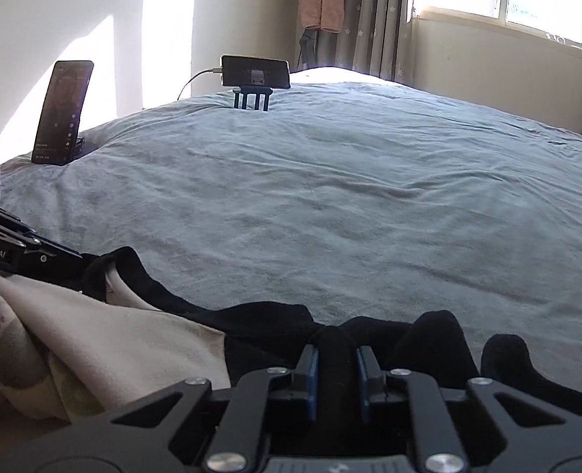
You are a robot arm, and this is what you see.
[INFO] distance from camera to the surface at (392,271): 26.4 centimeters
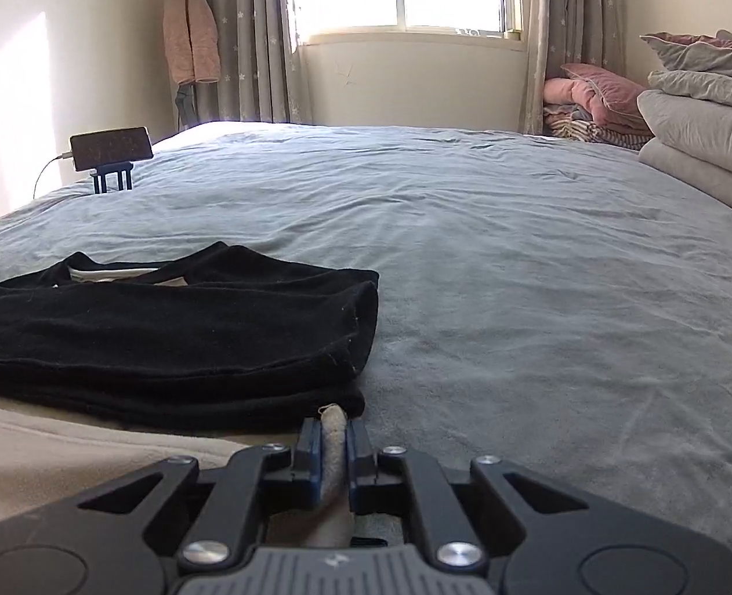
[INFO] distance from camera to the surface at (486,40): 207.1 centimeters
